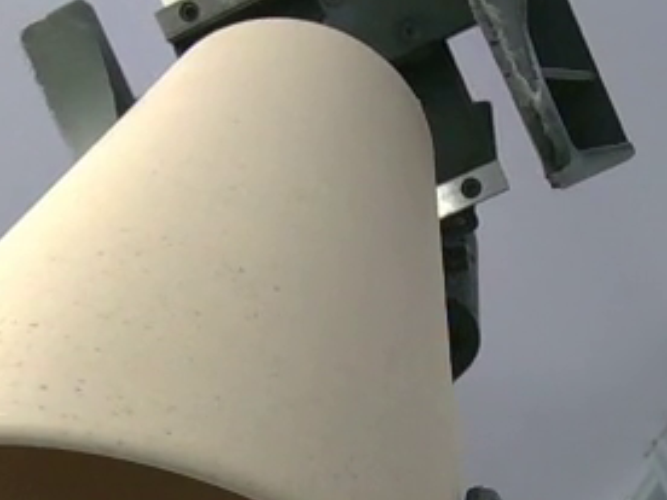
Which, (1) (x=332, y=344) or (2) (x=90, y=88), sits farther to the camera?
(2) (x=90, y=88)

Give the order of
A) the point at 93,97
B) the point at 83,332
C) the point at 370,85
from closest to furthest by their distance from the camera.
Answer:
the point at 83,332 → the point at 370,85 → the point at 93,97

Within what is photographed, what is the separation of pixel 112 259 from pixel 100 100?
0.521 ft

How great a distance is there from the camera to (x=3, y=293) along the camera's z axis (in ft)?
0.369

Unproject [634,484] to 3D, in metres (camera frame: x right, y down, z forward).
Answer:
(0.281, 0.217, 0.846)

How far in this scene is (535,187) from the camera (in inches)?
29.30

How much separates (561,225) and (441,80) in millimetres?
500

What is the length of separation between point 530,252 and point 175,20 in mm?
521

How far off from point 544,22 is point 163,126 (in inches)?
5.17

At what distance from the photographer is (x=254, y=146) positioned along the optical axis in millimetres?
151

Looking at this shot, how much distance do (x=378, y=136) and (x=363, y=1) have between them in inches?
4.16

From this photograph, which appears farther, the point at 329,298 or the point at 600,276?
the point at 600,276

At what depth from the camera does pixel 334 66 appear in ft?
0.639

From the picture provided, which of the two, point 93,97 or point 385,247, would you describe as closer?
point 385,247

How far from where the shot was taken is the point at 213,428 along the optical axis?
0.093 meters

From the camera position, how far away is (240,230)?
12.7 cm

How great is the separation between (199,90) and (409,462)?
0.089m

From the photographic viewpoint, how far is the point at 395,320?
0.130 metres

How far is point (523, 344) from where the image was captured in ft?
2.606

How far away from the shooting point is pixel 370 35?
0.893ft

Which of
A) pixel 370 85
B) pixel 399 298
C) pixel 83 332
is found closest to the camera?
pixel 83 332

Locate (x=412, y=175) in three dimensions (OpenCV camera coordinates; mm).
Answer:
(15, -14, 181)

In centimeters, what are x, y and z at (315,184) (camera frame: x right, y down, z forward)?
(-0.2, -0.9, 14.6)
